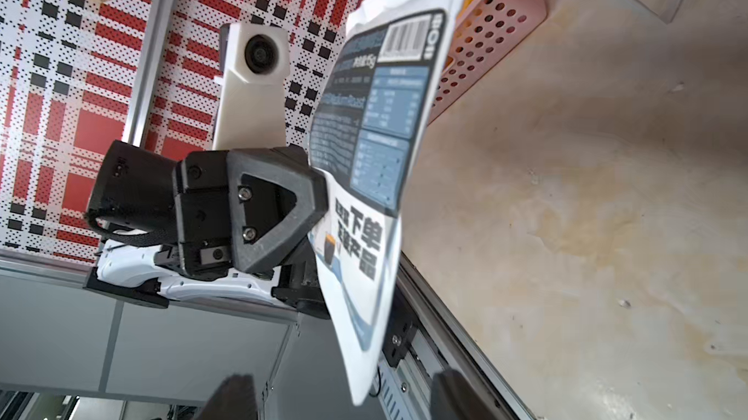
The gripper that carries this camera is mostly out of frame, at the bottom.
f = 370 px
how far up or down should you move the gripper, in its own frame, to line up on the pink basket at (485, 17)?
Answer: Up by 2.7 inches.
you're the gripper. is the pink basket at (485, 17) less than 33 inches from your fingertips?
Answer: Yes.
